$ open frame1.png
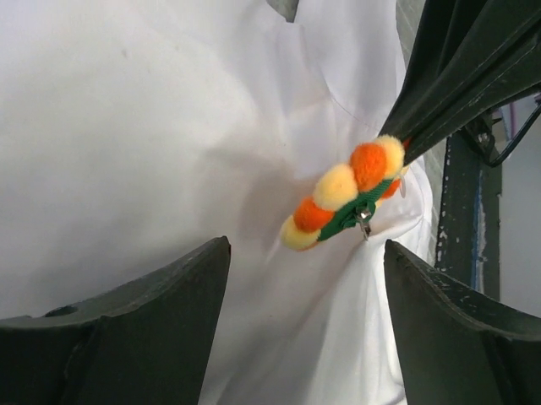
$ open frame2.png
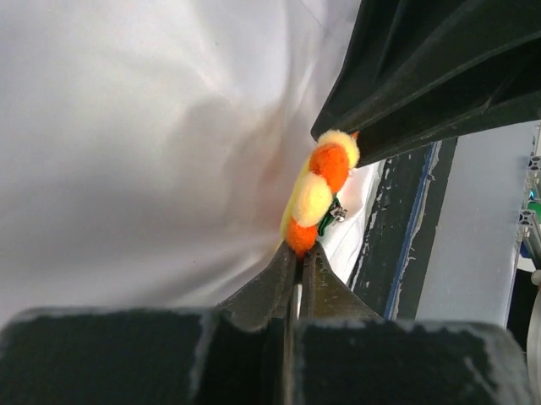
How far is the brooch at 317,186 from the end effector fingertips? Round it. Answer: 4 cm.
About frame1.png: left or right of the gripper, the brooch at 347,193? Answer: Right.
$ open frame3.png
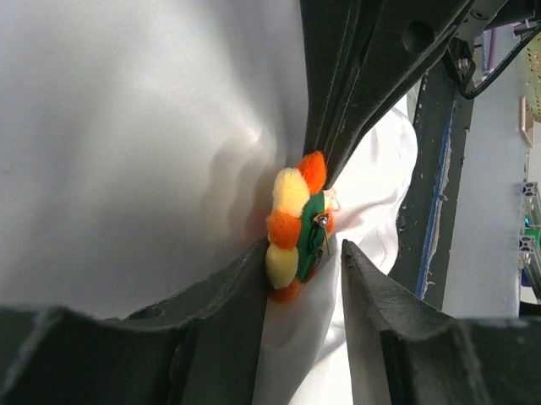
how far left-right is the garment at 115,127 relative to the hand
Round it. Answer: 6 cm to the left.
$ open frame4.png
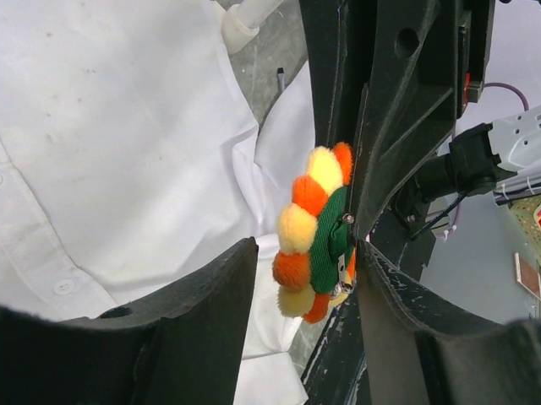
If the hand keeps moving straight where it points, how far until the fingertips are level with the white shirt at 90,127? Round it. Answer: 14 cm.
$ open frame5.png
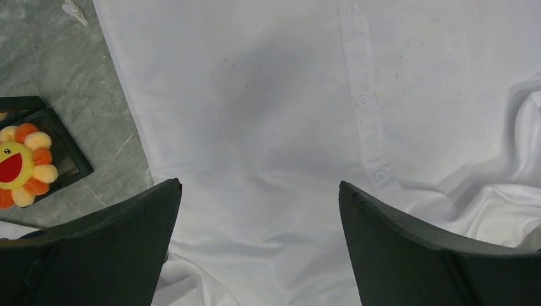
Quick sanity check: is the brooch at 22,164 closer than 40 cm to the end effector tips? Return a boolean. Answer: True
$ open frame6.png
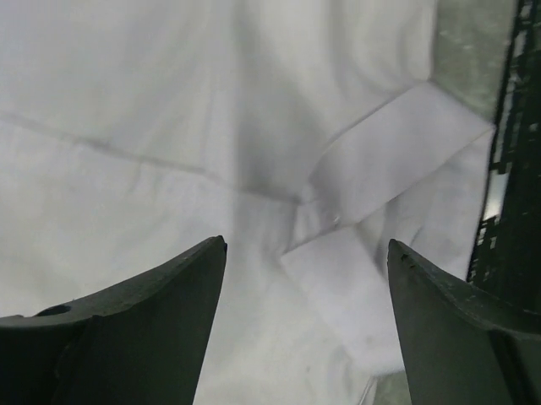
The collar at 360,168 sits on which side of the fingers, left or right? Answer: Right.
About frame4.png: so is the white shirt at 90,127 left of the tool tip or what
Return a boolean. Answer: True
